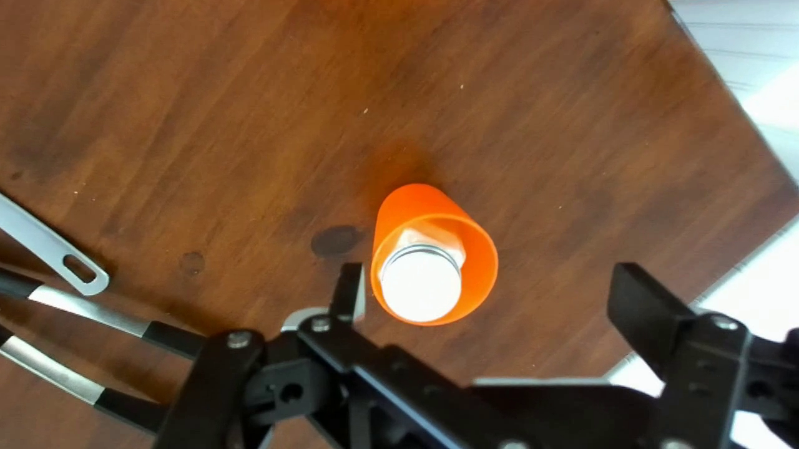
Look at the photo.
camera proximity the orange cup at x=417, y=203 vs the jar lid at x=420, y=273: jar lid
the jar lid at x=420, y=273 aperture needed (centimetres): 4.3
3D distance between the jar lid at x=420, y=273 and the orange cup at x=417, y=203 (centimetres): 5.5
